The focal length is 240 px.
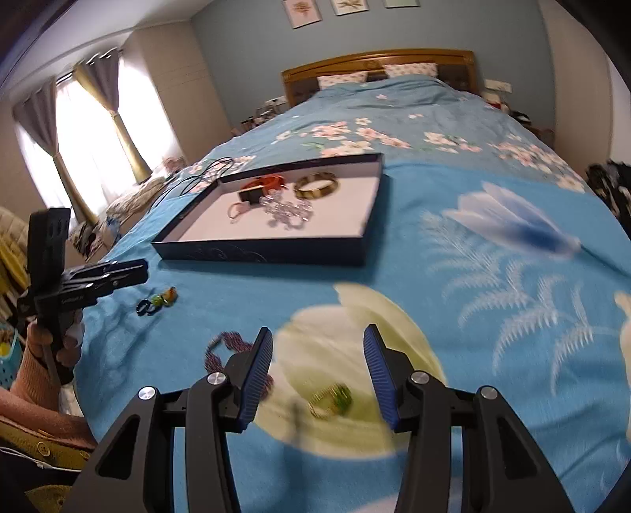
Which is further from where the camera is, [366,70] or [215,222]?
[366,70]

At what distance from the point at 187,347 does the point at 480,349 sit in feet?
0.734

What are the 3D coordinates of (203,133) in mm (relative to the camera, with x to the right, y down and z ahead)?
(-1273, -1575, 2179)

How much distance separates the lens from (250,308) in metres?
0.196

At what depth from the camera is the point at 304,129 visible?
2.567 ft

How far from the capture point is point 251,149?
1009mm

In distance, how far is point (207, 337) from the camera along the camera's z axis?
184 millimetres

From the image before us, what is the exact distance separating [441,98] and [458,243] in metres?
1.626

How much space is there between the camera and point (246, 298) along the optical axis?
0.205m

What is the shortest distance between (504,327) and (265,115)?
9.071 ft

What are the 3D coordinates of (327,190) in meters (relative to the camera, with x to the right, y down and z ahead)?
(0.013, -0.104, 0.295)

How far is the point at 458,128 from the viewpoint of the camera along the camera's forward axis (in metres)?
0.679

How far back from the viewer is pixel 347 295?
18.0 centimetres

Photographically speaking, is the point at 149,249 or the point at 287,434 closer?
the point at 287,434

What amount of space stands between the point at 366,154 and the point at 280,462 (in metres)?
0.340

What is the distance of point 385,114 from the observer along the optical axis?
2.847ft

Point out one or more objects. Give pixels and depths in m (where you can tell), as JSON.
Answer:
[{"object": "curtained window", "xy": [87, 131]}, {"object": "purple bead bracelet", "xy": [233, 348]}, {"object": "green stone", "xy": [330, 399], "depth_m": 0.127}]

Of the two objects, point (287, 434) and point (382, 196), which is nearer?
point (287, 434)
